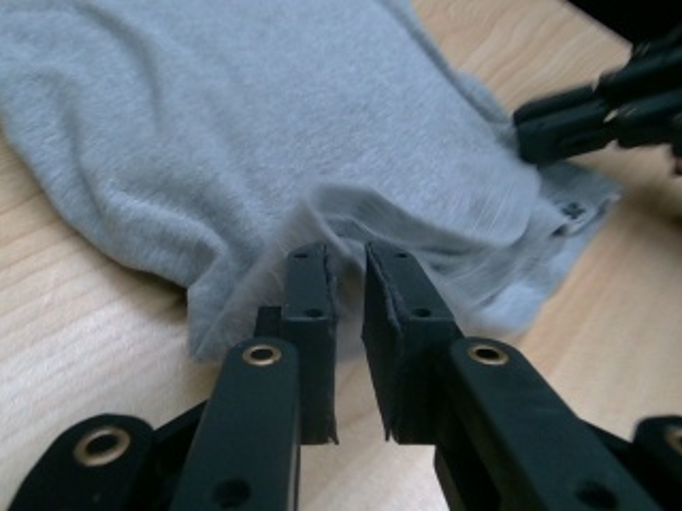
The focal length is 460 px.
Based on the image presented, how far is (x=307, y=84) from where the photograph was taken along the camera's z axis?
0.208 meters

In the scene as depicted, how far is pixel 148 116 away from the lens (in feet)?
0.524

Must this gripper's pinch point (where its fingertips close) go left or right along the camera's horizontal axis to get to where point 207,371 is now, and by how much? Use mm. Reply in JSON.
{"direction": "left", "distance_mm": 41}

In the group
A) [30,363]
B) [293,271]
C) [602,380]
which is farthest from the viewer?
[602,380]

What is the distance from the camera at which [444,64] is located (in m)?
0.275

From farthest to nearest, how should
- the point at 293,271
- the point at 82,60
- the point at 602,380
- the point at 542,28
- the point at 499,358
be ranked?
1. the point at 542,28
2. the point at 602,380
3. the point at 82,60
4. the point at 293,271
5. the point at 499,358

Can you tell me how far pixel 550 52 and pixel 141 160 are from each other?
0.356 m

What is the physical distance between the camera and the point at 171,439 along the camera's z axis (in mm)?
62

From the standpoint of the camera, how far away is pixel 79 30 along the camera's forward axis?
174 millimetres

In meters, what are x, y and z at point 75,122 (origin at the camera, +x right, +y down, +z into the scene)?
(-0.092, -0.046, 0.152)

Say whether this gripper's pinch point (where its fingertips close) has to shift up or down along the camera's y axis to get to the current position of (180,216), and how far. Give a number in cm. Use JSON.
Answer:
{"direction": "up", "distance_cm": 2.0}

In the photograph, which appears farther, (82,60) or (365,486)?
(82,60)

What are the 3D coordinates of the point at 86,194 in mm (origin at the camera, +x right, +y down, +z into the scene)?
(-84, -20, 146)

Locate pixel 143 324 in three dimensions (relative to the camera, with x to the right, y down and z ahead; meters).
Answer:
(-0.063, 0.022, 0.143)

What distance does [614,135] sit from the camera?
0.231 m

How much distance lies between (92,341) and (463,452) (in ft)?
0.372

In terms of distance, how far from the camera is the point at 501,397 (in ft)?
0.207

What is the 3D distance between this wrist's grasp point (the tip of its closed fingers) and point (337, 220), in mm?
24

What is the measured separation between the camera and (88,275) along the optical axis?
0.145 metres

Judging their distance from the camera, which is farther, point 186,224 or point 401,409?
point 186,224

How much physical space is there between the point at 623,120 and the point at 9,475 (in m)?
0.271

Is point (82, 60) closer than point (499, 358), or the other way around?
point (499, 358)

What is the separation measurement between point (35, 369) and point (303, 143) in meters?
0.122

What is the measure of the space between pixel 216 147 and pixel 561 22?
40.3 cm

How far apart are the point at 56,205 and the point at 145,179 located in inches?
1.26

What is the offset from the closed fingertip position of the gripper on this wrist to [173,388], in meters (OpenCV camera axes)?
(-0.050, 0.033, 0.022)

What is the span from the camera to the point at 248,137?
0.569 feet
